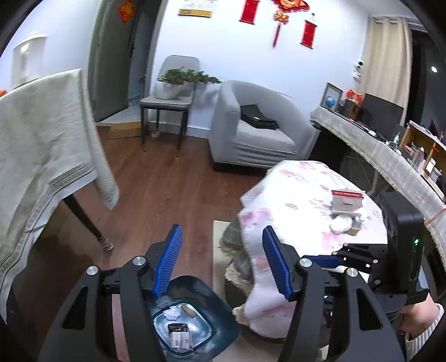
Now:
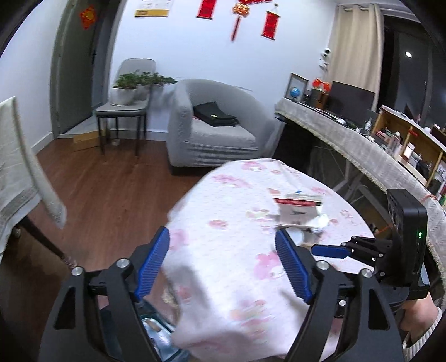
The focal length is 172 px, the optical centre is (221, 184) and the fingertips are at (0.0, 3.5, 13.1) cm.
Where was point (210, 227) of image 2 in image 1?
[287, 208]
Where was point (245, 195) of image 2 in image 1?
[305, 188]
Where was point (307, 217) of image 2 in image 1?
[354, 207]
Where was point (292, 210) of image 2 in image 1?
[342, 201]
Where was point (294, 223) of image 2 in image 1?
[345, 210]
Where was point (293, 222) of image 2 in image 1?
[344, 210]
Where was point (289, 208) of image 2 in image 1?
[340, 200]
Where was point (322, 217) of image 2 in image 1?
[364, 209]
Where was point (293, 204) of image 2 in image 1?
[345, 196]
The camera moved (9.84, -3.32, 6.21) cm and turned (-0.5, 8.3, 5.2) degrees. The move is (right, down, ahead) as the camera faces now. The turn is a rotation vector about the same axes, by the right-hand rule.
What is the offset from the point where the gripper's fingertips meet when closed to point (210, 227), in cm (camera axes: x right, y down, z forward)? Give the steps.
Match in image 1: (287, 208)
Lens distortion: too large to triangulate
Estimated depth ≈ 25.9 cm
Right of the camera = (x - centre x) · depth / focal length = (210 - 221) · 25.9 / 172 = -1.7 cm
Down from the camera = (y - centre y) · depth / focal length = (227 - 184) · 25.9 / 172 = 6.5 cm
Offset = (right, down, depth) - fingertips = (-1.7, 6.5, 25.9) - (0.0, 3.5, 13.1) = (-1.7, 3.0, 12.8) cm
Would the fingertips close on that exact spot? no
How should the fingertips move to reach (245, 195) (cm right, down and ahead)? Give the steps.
Match in image 1: (305, 188)
Lens distortion: too large to triangulate
Estimated depth ≈ 34.4 cm
Right of the camera = (x - centre x) · depth / focal length = (245 - 221) · 34.4 / 172 = 4.8 cm
Down from the camera = (y - centre y) · depth / focal length = (195 - 184) · 34.4 / 172 = 2.2 cm
Offset = (right, down, depth) - fingertips = (4.8, 2.2, 34.4) - (0.0, 3.5, 13.1) = (4.8, -1.3, 21.3) cm
Would the fingertips close on that exact spot? no
